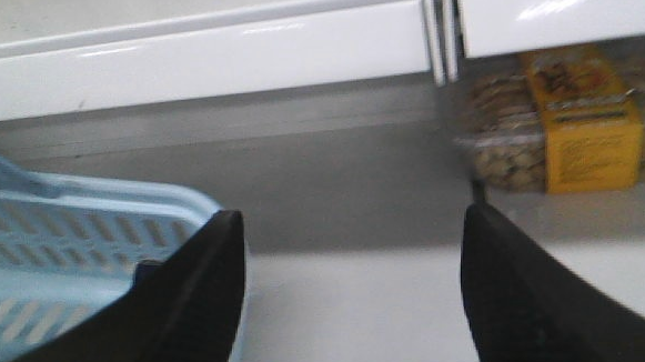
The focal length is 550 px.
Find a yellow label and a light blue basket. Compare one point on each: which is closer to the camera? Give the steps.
Yellow label: pixel (592, 126), depth: about 44.3 cm
Light blue basket: pixel (72, 234), depth: about 36.6 cm
Compare the depths: 36.6 < 44.3
Closer: light blue basket
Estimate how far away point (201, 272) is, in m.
0.09
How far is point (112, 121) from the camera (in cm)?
72.4
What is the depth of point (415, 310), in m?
0.45
